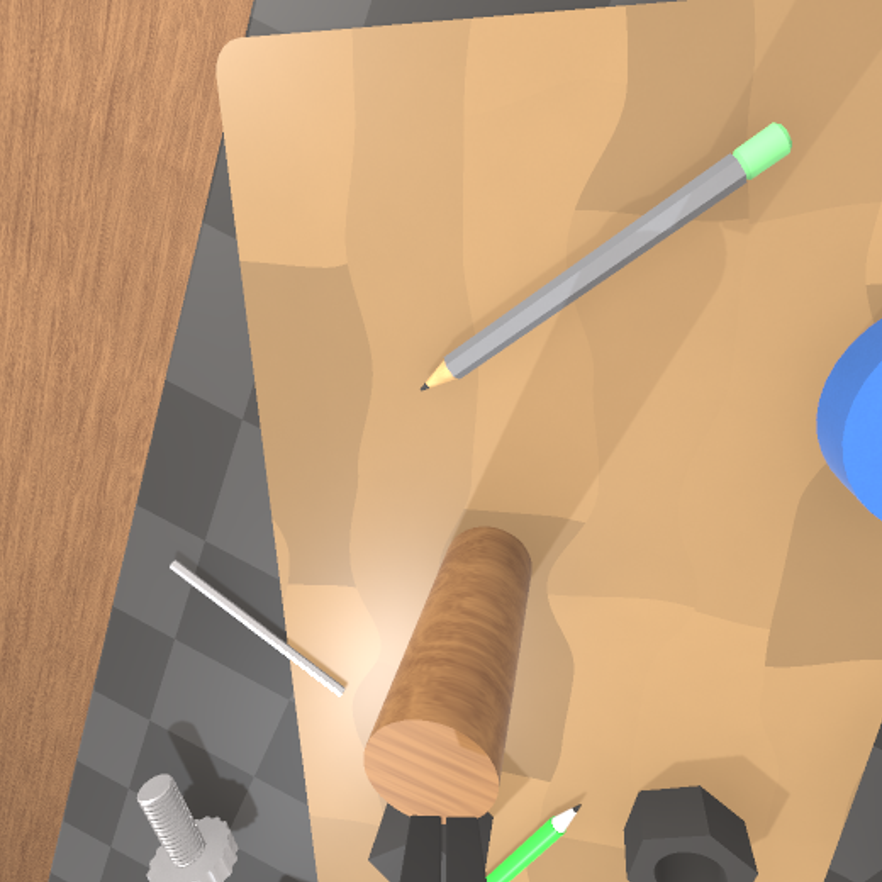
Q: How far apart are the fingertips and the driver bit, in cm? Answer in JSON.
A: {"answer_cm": 14.1}
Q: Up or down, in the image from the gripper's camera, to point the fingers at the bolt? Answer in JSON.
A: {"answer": "down"}
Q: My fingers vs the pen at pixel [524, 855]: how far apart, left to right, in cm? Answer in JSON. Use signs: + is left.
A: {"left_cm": -3.2}
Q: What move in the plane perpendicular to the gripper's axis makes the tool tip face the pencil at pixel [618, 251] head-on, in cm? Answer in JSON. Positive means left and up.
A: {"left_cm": -4.4, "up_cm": 12.4}
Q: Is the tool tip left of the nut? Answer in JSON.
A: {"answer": true}
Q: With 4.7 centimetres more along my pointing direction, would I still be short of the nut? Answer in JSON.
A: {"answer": true}
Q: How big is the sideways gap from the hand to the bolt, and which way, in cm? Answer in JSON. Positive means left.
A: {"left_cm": 11.8}
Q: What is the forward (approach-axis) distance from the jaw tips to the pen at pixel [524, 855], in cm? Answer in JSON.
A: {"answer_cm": 12.1}
